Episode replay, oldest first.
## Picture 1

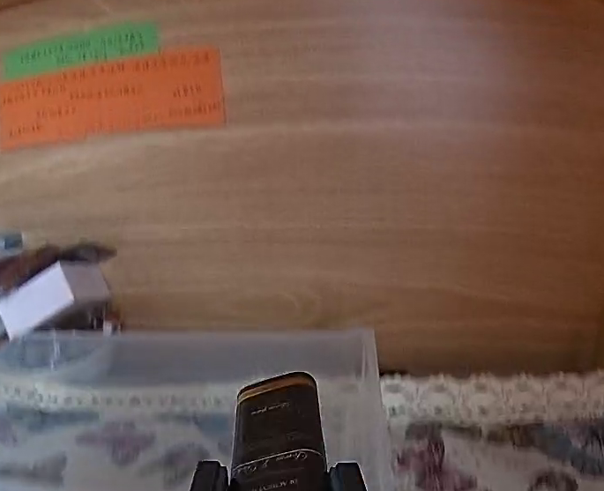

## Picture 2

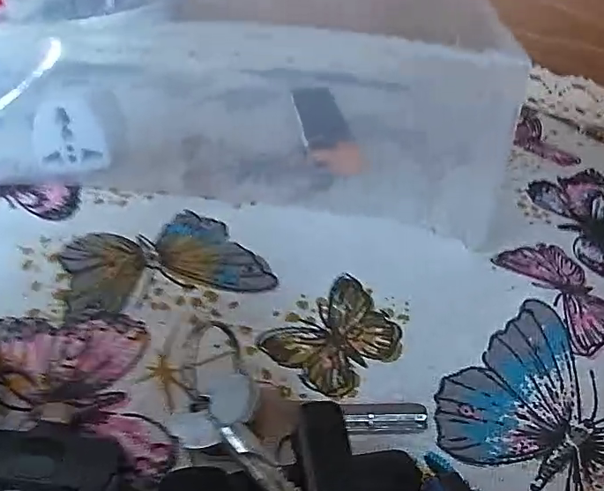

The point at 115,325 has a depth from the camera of 16.2 cm.
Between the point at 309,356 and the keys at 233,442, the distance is 4.1 cm.
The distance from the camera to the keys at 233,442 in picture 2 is 12.2 cm.
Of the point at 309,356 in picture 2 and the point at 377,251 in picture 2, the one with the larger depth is the point at 377,251 in picture 2.
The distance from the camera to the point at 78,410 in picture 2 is 13.6 cm.
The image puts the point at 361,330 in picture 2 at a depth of 16.4 cm.
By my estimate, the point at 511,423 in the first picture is 35.1 cm from the camera.
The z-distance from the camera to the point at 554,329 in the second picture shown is 16.8 cm.
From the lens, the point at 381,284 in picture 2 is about 18.1 cm away.
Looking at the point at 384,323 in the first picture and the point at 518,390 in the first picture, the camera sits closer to the point at 518,390 in the first picture.
